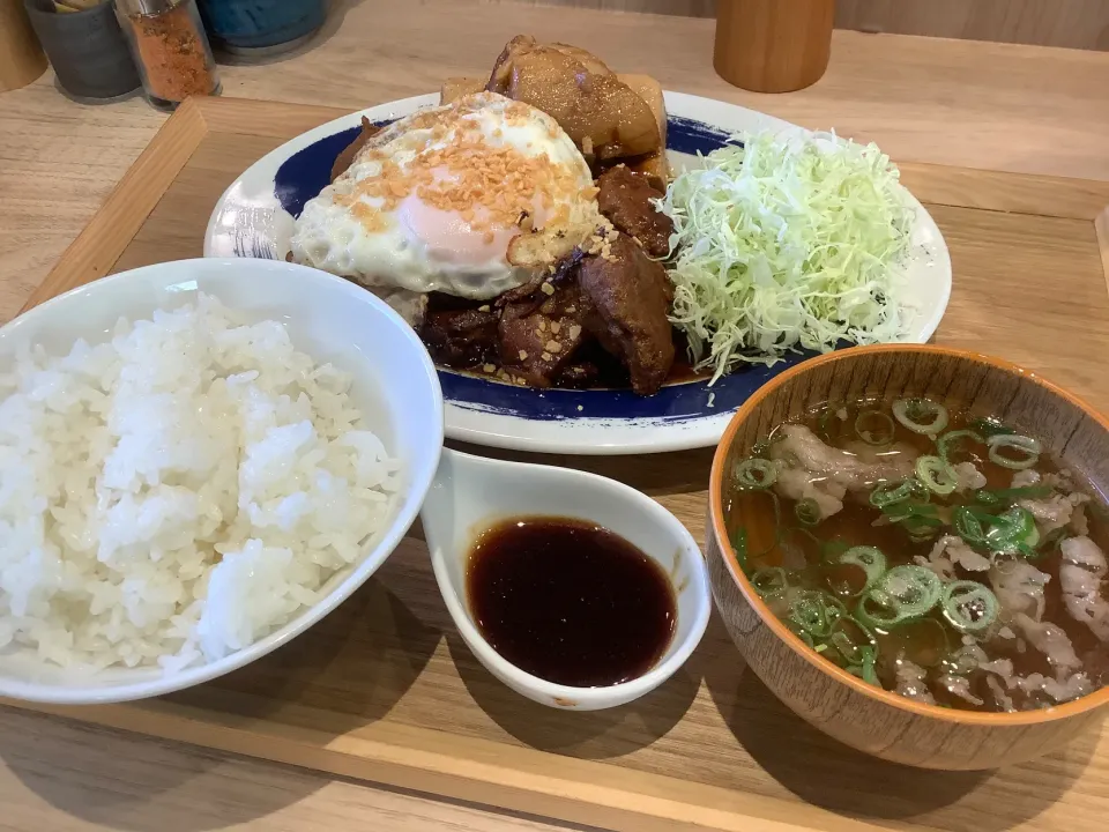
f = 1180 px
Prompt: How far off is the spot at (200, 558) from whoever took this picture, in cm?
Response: 30.6 cm

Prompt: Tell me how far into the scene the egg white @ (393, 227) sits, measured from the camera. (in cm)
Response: 40.3 cm

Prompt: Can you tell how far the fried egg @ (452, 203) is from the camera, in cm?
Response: 39.7 cm

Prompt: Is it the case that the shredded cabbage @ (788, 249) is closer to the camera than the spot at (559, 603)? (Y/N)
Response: N

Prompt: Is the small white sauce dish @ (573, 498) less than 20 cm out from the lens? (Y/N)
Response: N

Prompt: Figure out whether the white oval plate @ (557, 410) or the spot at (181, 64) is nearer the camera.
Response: the white oval plate @ (557, 410)

